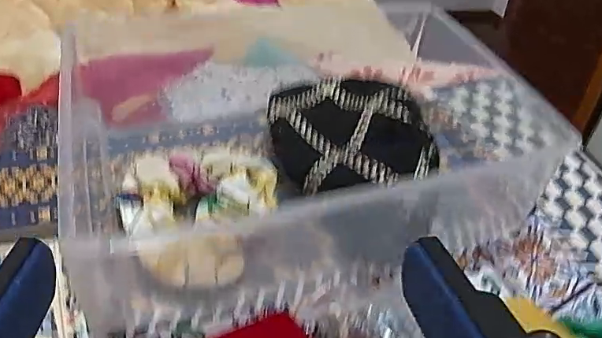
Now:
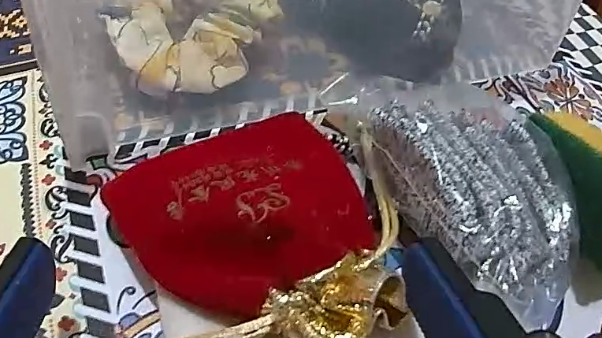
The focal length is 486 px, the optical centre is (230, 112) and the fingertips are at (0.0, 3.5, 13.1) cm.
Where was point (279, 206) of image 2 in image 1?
out of view
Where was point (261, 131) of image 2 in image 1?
[254, 332]
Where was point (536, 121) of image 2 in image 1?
[491, 305]
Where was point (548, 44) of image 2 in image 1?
[522, 200]
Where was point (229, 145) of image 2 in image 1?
out of view
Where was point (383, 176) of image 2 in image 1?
out of view
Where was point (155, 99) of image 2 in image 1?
[166, 287]
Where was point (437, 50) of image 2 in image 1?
[416, 223]
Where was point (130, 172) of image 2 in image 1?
out of view
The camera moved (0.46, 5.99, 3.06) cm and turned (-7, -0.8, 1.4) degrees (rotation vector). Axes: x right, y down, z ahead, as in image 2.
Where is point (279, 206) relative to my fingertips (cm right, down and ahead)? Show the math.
Match in image 1: out of view, so can't triangulate
Depth ≈ 12.7 cm
Right of the camera = (x − centre x) × depth ÷ focal length = (279 − 230) × 12.7 ÷ 486 = 1.3 cm
Down from the camera = (y − centre y) × depth ÷ focal length = (206 − 112) × 12.7 ÷ 486 = 2.5 cm
From the fingertips = (right, down, depth) − fingertips = (1.3, 2.5, 12.7) − (0.0, 3.5, 13.1) = (1.3, -1.0, -0.4) cm
If I closed now, would that point be between the fingertips? maybe
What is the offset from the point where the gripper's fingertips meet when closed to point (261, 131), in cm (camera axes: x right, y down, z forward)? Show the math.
Match in image 1: (254, 332)
Lens distortion: too large to triangulate
Depth ≈ 16.4 cm
Right of the camera = (x − centre x) × depth ÷ focal length = (261 − 230) × 16.4 ÷ 486 = 1.0 cm
Down from the camera = (y − centre y) × depth ÷ focal length = (131 − 112) × 16.4 ÷ 486 = 0.6 cm
From the fingertips = (right, down, depth) − fingertips = (1.0, 0.6, 16.4) − (0.0, 3.5, 13.1) = (1.0, -2.9, 3.3) cm
If I closed now, would that point be between the fingertips? no
